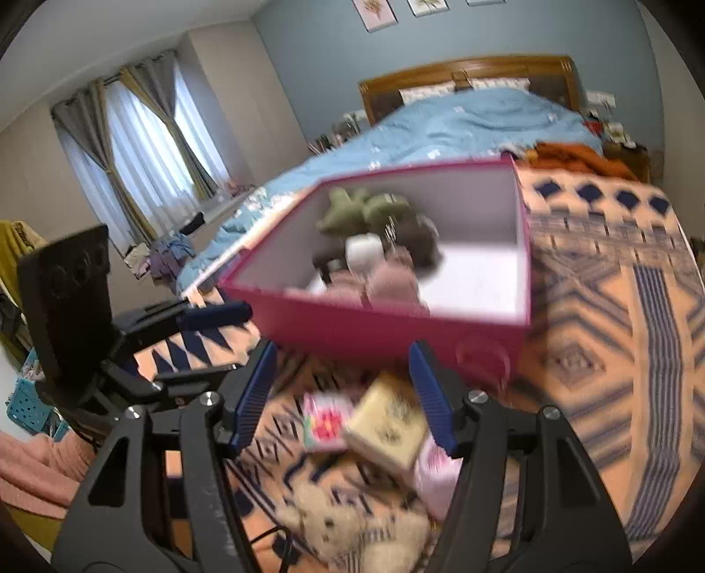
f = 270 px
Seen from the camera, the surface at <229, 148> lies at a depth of 233 cm.
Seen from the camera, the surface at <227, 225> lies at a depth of 120 cm.
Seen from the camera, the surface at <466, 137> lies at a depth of 102 cm.
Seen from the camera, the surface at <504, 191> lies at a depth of 27 cm.
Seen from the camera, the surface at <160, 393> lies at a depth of 10 cm.
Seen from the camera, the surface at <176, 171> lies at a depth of 214 cm.
